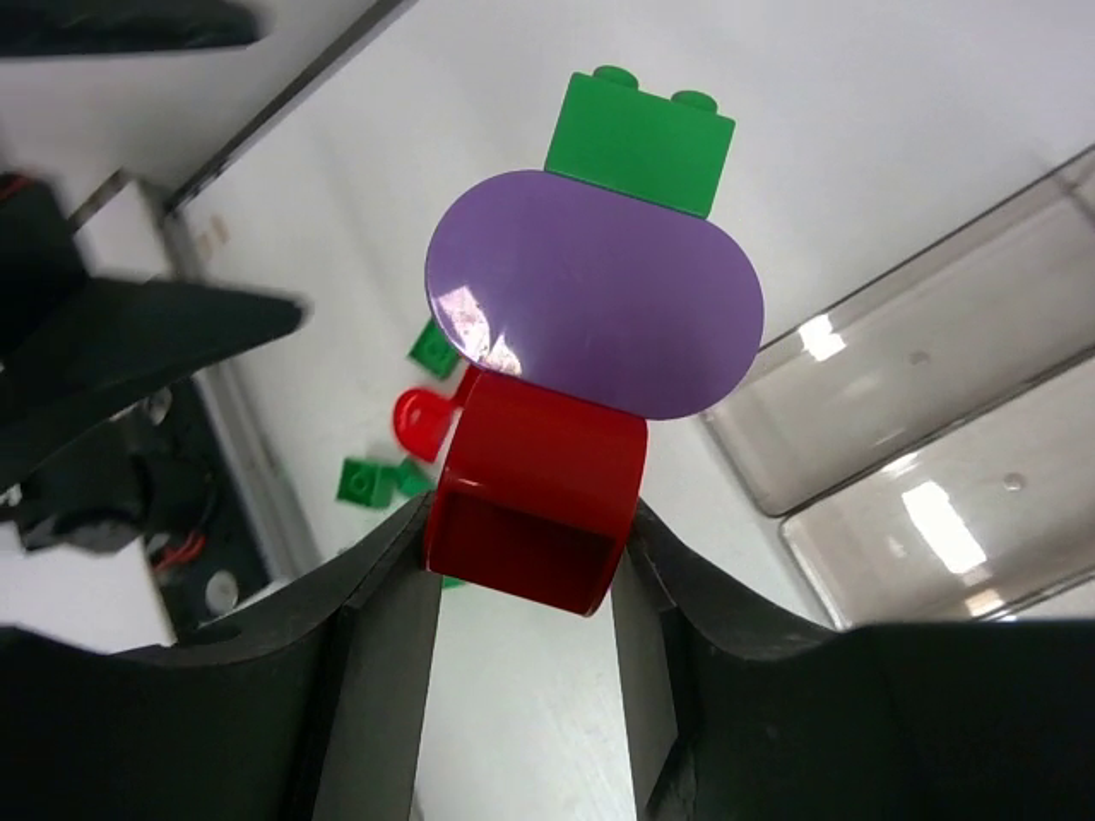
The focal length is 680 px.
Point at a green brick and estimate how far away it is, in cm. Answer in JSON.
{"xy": [366, 483], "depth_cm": 46.2}
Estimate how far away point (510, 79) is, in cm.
48.1
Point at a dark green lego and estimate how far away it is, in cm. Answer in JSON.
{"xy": [637, 144], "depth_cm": 12.5}
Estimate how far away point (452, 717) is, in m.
0.442
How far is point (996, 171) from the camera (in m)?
0.363
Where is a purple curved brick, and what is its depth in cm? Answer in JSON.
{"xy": [613, 300], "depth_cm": 12.4}
